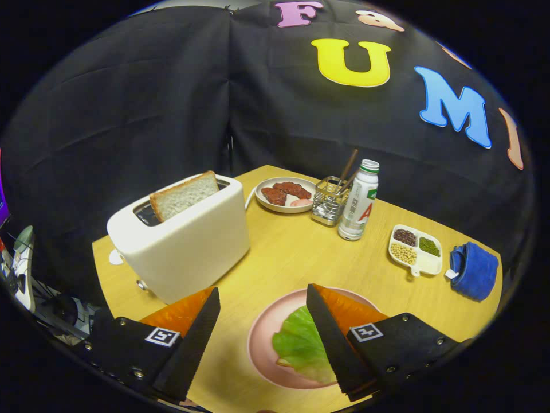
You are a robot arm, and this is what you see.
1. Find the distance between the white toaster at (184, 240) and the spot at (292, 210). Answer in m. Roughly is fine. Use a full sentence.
Measured in 3D, the distance from the white toaster at (184, 240) to the spot at (292, 210) is 0.33 metres.
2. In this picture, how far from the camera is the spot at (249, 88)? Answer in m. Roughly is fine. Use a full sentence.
The spot at (249, 88) appears at a camera distance of 0.73 metres.
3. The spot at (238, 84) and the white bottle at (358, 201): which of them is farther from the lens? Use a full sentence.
Of the spot at (238, 84) and the white bottle at (358, 201), the more distant from the viewpoint is the spot at (238, 84).
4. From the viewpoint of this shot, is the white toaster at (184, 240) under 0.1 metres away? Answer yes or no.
No
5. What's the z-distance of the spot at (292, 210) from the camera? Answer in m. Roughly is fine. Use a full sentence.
The z-distance from the camera to the spot at (292, 210) is 0.50 metres.
